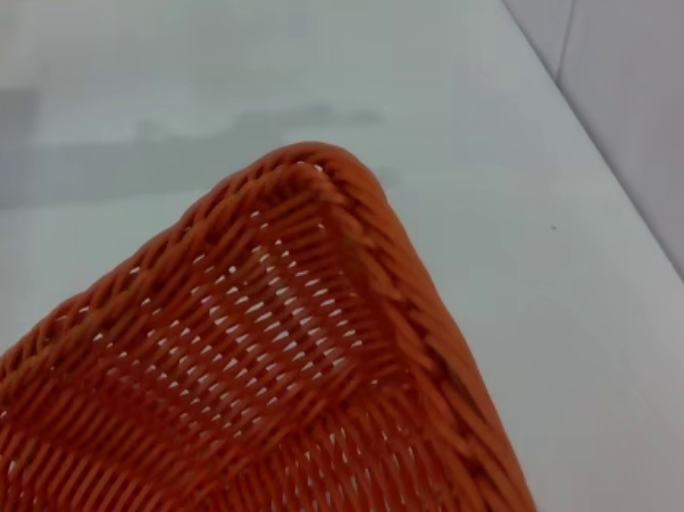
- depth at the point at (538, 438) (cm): 43
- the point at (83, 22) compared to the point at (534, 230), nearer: point at (534, 230)
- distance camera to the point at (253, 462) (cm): 41
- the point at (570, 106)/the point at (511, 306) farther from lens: point at (570, 106)
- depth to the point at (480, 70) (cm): 67
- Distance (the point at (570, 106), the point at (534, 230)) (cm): 14
